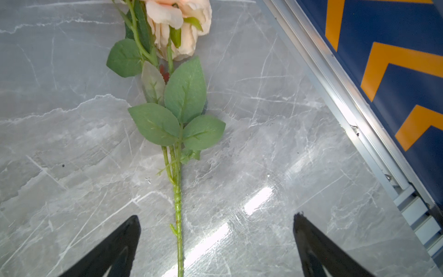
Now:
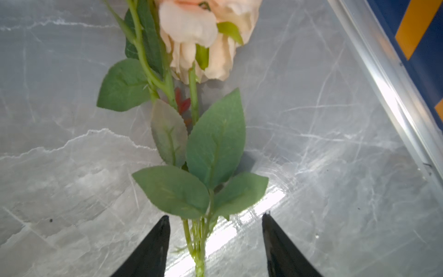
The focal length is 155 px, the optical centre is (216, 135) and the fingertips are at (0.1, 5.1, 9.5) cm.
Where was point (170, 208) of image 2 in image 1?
[153, 136]
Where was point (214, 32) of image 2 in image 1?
[180, 19]
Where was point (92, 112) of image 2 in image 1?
[100, 82]
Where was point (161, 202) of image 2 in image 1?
[147, 133]
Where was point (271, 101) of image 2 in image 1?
[228, 73]
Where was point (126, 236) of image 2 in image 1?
[121, 177]
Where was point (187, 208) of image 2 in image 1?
[165, 136]
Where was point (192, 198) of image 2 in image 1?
[168, 128]
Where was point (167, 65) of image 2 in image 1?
[153, 42]
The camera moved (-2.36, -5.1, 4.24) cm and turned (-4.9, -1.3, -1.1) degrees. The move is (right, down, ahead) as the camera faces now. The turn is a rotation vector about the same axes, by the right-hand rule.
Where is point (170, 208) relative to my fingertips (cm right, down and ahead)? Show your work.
Match in image 1: (153, 136)
Lens distortion: small
Without the rotation = (153, 136) rotated by (4.9, 1.3, 1.1) degrees = (157, 122)
Disparity in y = 122 - 208 = -86 px
Pixels from centre = 122 - 135 = -13 px
Depth = (focal length × move down - pixels from centre × move ahead) / disparity = (155 × (-5.1) - (-13) × 4.24) / (-86) = (-790.5 - (-55.12)) / (-86) = -735.38 / (-86) = 8.6 cm
Right of the camera ≈ -2.5 cm
Down from the camera ≈ 3.7 cm
From the fingertips = (right, down, depth) - fingertips = (-2.5, 3.7, 8.6) - (0.1, 5.1, 9.5) = (-2.6, -1.4, -0.9) cm
Between the fingers? maybe
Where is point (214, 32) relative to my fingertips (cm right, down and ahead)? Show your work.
Match in image 1: (180, 19)
Lens distortion: small, but non-square pixels can throw off triangulation
Estimated depth ≈ 7.8 cm
Right of the camera ≈ -0.1 cm
Down from the camera ≈ -4.8 cm
From the fingertips = (right, down, depth) - fingertips = (-0.1, -4.8, 7.8) - (0.1, 5.1, 9.5) = (-0.2, -9.9, -1.7) cm
Between the fingers? no
